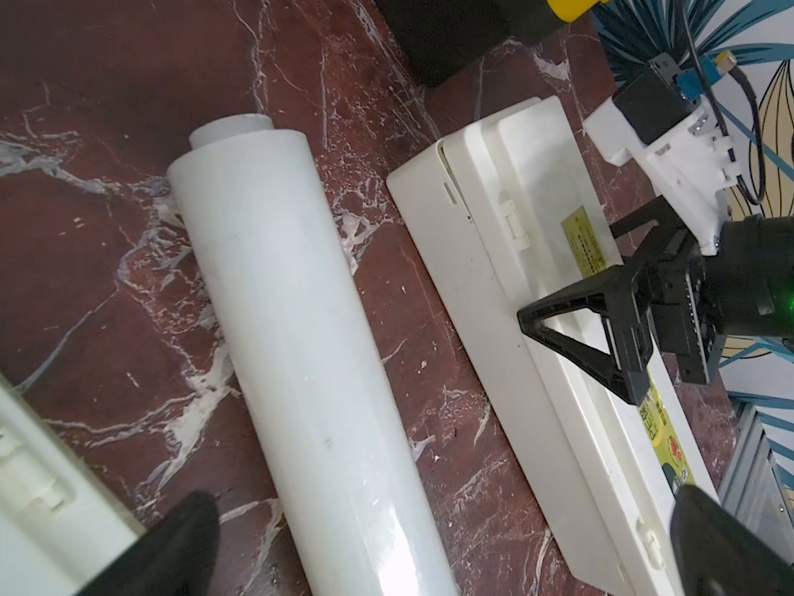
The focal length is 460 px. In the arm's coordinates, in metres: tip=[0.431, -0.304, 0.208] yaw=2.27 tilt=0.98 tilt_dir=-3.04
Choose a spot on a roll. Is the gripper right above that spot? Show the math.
Roll: at (247, 186)
Spot straight below the gripper: (207, 441)
Offset right in the picture ~ -0.013 m (as if seen from straight overhead; perspective puts the point's pixel right of the landing spot)
Offset up in the picture ~ 0.105 m
Picture right, in the arm's axes = (cos(yaw), sin(yaw)) = (cos(2.27), sin(2.27)) = (-0.644, 0.765)
Picture up, in the arm's axes = (-sin(yaw), cos(yaw)) = (-0.765, -0.644)
Move = offset right * picture right + offset up * picture up = -0.013 * (-0.644, 0.765) + 0.105 * (-0.765, -0.644) = (-0.072, -0.078) m
Goal = tip + move = (0.431, -0.304) + (-0.072, -0.078) = (0.359, -0.382) m
Length of the move = sqrt((-0.072)**2 + (-0.078)**2) = 0.106 m
Lined up (within 0.02 m)? 0.106 >= 0.02, so no
